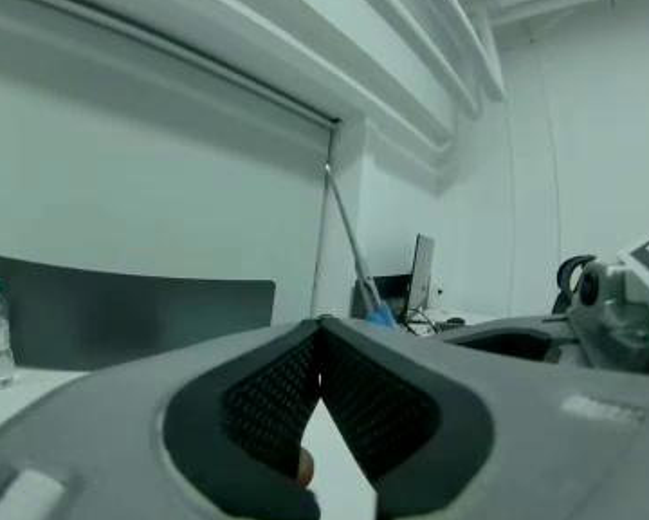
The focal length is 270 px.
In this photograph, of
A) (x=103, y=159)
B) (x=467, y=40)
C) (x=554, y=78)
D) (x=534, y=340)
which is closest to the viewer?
(x=534, y=340)

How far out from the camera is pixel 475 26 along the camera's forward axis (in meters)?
1.35

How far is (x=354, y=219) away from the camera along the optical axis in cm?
126.2

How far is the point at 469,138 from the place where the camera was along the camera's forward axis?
6.069 feet

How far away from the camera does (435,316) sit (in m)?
1.65

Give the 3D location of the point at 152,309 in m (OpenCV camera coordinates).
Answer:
(-0.426, 0.142, 0.635)

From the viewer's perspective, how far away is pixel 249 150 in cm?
104.2

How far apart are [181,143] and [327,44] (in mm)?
795

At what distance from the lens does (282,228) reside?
47.84 inches

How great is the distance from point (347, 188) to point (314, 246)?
33.0 cm

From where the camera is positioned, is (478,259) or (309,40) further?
(478,259)

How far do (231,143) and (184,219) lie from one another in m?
0.35

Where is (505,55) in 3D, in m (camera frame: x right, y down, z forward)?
(1.571, -1.625, 1.595)

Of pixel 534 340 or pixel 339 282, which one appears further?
pixel 339 282

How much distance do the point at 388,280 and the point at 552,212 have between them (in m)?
1.28

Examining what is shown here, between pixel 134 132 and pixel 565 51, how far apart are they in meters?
2.88

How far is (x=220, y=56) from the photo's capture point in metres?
0.83

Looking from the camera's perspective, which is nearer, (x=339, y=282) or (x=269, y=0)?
(x=269, y=0)

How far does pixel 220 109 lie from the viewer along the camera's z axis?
0.92 metres

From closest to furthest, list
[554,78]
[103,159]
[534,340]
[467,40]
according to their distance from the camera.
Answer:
[534,340] < [103,159] < [467,40] < [554,78]

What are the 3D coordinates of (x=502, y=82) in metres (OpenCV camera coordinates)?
(1.118, -1.027, 1.245)

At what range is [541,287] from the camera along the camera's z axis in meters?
1.57

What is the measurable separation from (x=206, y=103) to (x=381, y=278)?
1.09 metres
